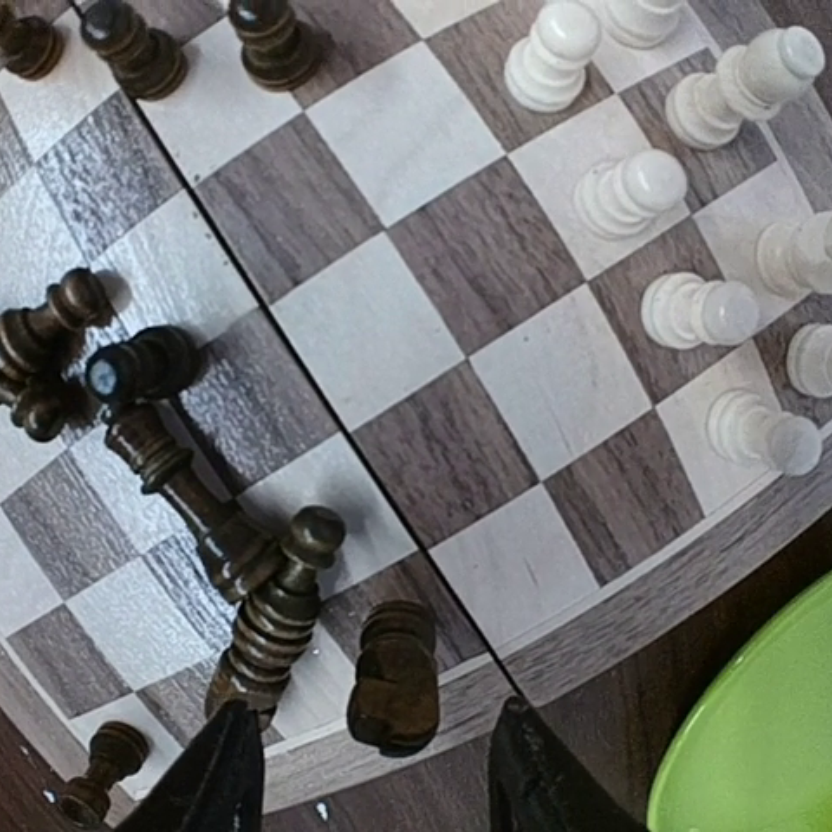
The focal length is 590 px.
**Depth of the chessboard @ (373, 338) from the viewer?
1. 0.12 m 2. 0.04 m 3. 0.07 m 4. 0.20 m**
1. 0.12 m

